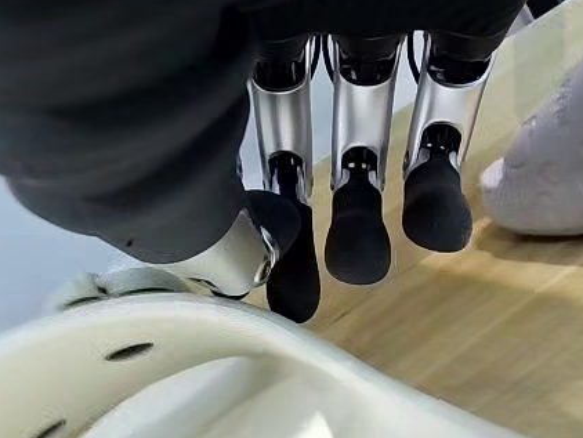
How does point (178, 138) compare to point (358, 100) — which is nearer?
point (178, 138)

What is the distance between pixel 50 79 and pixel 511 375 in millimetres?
118

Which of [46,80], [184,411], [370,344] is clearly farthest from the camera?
[370,344]

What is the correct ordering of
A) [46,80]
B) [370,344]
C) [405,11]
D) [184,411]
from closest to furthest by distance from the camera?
1. [46,80]
2. [405,11]
3. [184,411]
4. [370,344]

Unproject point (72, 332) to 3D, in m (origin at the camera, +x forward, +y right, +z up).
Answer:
(0.089, -0.043, -0.023)

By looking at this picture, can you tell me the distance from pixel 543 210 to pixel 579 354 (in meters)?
0.068

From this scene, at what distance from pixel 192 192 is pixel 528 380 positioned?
9.5 cm

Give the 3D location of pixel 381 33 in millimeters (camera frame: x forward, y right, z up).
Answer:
(79, 16, 33)

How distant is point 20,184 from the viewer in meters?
0.062

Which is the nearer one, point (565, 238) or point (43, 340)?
point (43, 340)

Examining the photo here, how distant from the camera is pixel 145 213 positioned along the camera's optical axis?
0.070 metres

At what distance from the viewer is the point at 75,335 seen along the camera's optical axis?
9.1 cm

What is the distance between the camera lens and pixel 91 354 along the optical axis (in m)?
0.097

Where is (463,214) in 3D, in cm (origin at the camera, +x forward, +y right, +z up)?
(11.8, 4.8, 0.1)

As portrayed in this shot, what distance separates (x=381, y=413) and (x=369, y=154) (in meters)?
0.076

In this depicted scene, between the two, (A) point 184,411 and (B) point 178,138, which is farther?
(A) point 184,411

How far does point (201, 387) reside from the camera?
0.377 feet

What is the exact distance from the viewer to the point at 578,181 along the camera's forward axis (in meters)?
0.141

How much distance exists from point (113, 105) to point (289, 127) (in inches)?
3.06

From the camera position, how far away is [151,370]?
110 millimetres

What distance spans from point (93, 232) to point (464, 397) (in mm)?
100

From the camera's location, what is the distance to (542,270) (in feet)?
0.465

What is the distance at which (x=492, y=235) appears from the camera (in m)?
0.181
